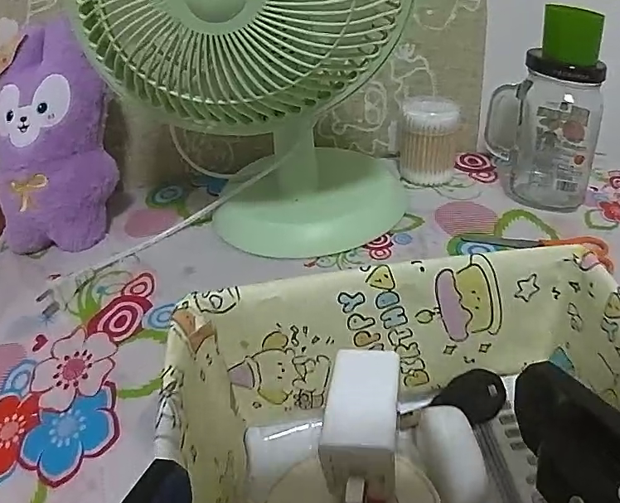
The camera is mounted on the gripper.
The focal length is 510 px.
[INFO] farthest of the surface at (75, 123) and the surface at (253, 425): the surface at (75, 123)
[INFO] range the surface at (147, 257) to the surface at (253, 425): 22.3 centimeters
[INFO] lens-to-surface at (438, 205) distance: 45.2 centimeters
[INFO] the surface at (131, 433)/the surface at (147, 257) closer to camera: the surface at (131, 433)
